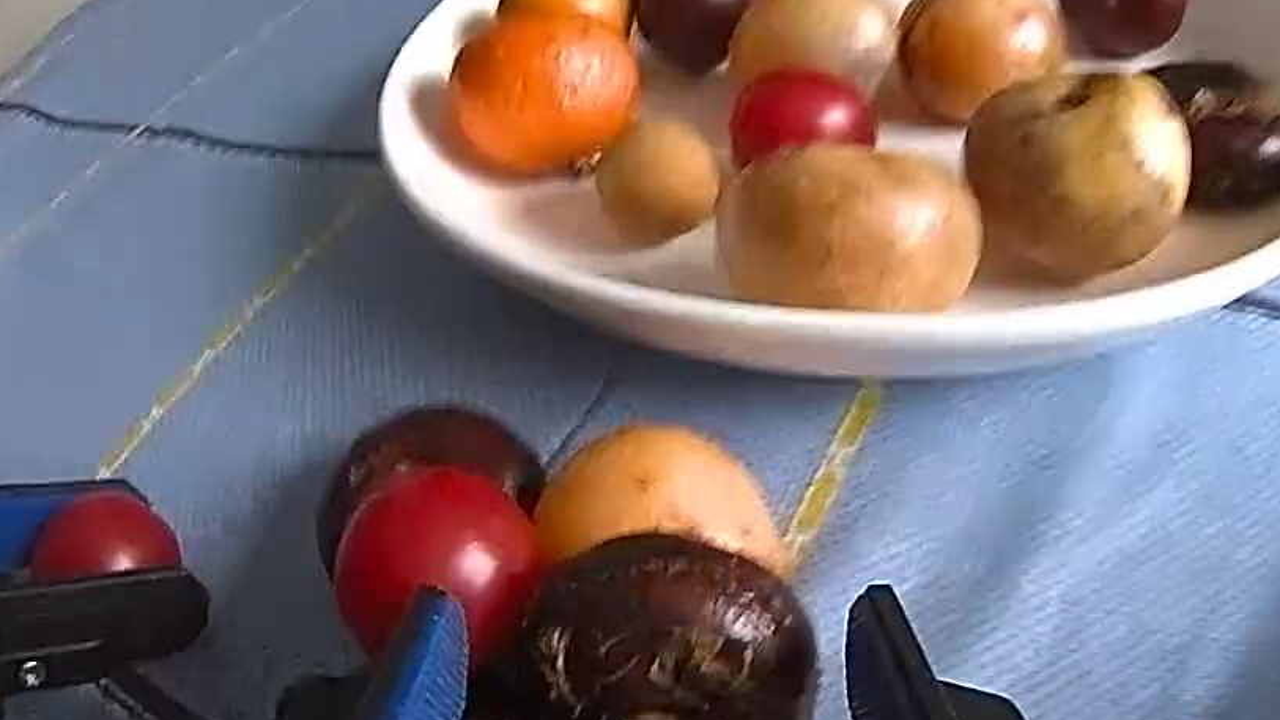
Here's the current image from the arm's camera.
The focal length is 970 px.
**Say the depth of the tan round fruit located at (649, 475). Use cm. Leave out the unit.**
14.4

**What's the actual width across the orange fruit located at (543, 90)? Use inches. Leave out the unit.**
1.7

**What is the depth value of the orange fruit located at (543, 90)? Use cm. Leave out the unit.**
21.4

